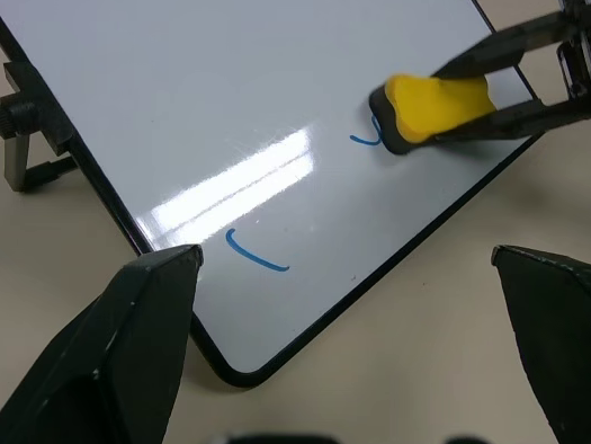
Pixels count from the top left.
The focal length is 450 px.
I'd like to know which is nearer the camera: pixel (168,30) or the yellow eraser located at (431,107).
Pixel (168,30).
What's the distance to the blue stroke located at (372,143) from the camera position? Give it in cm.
The depth is 21.7cm.
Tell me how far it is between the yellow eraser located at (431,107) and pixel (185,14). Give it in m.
I'd say 0.124m.
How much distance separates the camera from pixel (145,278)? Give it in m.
I'd say 0.075m.
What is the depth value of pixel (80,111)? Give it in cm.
About 16.0cm from the camera.
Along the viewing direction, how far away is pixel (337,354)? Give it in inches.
Around 7.4in.
